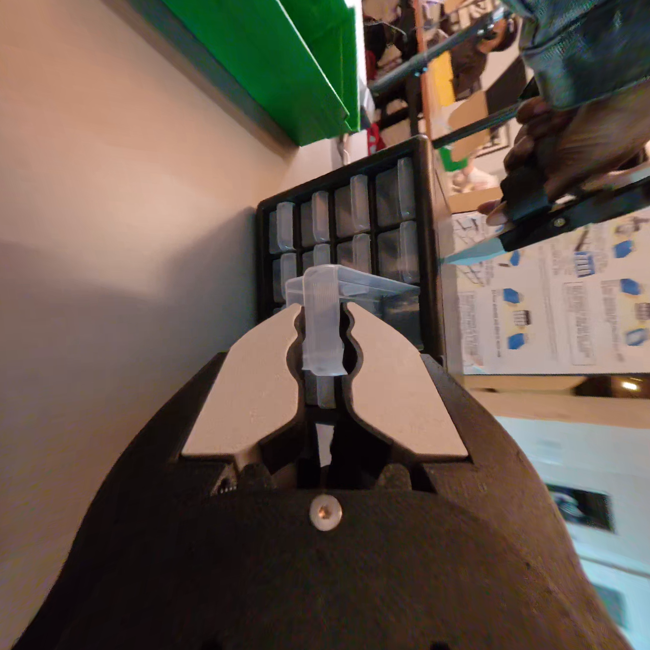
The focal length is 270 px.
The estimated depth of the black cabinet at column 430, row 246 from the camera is 0.233 meters.
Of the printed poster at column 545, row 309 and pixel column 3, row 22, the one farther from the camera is the printed poster at column 545, row 309.
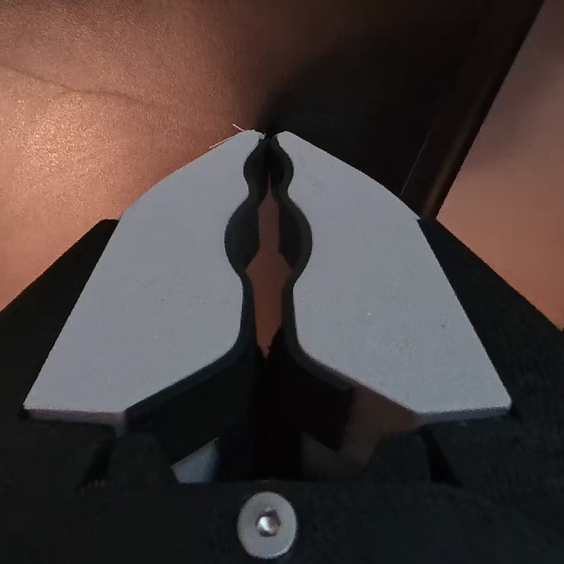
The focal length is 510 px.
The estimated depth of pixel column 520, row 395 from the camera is 0.070 meters.
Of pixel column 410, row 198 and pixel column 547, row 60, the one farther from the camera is pixel column 547, row 60.
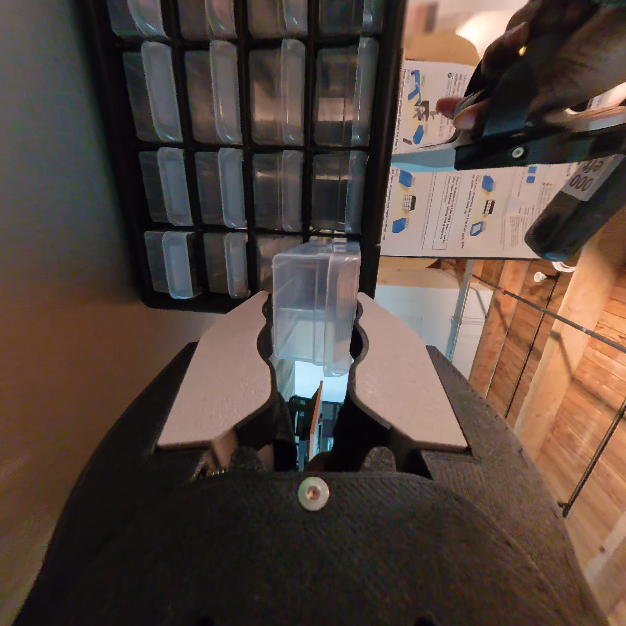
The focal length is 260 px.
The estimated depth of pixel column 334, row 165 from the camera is 0.192 meters.
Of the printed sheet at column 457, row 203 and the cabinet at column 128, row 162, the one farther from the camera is the printed sheet.
